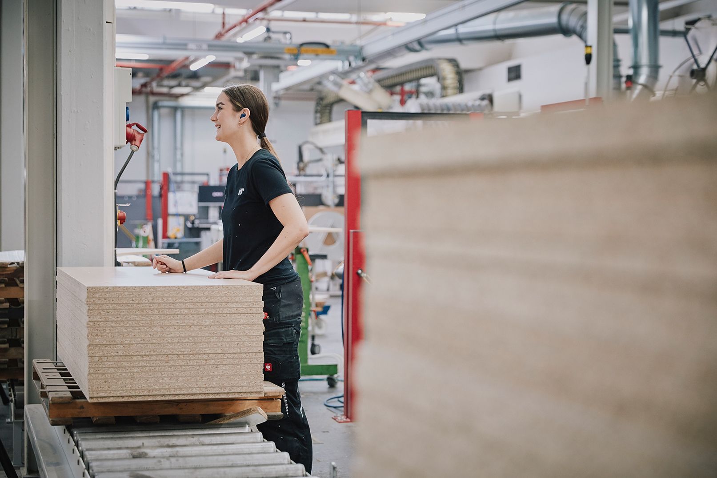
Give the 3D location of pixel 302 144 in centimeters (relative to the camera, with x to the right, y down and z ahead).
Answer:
(-104, -176, 1324)

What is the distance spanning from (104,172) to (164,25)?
9.44 metres

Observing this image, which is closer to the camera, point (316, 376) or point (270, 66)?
point (316, 376)

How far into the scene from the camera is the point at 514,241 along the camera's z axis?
63 cm

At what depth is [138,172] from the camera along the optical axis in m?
17.4

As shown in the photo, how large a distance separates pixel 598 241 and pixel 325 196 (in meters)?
10.3

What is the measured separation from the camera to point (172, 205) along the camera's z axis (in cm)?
1196

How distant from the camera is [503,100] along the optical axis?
923 cm

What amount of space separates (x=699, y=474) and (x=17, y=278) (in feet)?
13.2

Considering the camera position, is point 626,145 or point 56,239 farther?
point 56,239

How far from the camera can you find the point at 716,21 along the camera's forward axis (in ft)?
17.5

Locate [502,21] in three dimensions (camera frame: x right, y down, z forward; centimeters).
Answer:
(158, -238, 775)

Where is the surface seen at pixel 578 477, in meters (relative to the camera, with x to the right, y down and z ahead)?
(0.18, 0.19, 0.57)

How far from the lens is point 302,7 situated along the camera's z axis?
975 cm

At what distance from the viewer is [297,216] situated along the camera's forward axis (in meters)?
2.25

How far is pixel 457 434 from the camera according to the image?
0.69 meters

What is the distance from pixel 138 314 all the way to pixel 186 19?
10364mm

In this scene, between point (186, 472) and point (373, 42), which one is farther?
point (373, 42)

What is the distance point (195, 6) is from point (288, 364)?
8.18 metres

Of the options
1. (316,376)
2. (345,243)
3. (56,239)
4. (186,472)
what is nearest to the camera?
(186,472)

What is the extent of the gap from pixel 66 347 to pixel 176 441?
72cm

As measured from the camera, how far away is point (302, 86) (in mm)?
14484

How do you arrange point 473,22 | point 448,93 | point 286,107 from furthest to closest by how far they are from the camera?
1. point 286,107
2. point 448,93
3. point 473,22
